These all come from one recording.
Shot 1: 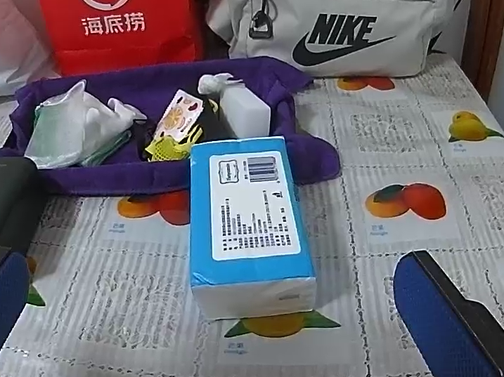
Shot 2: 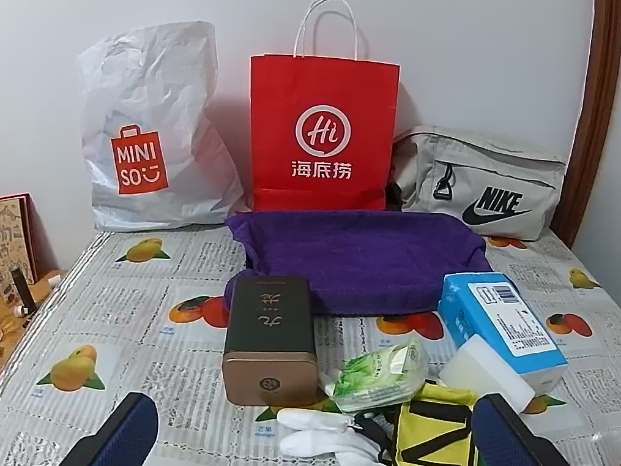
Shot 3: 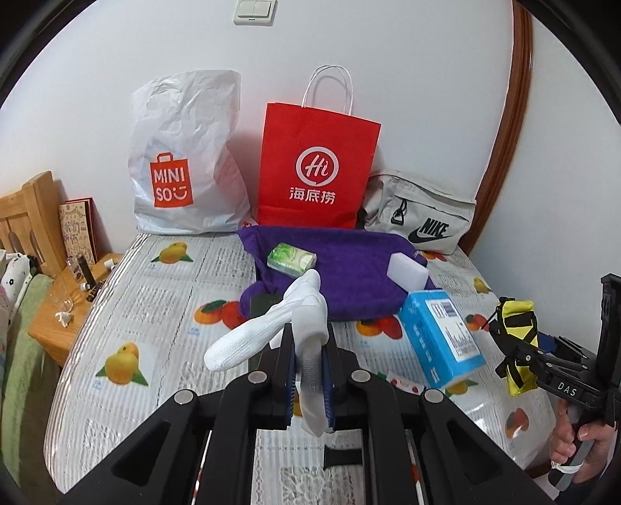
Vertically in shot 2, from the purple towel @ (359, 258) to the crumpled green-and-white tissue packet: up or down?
down

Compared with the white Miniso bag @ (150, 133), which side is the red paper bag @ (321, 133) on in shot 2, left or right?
right

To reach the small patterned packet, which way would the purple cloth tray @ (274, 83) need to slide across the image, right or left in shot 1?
left

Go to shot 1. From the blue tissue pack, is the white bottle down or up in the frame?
up

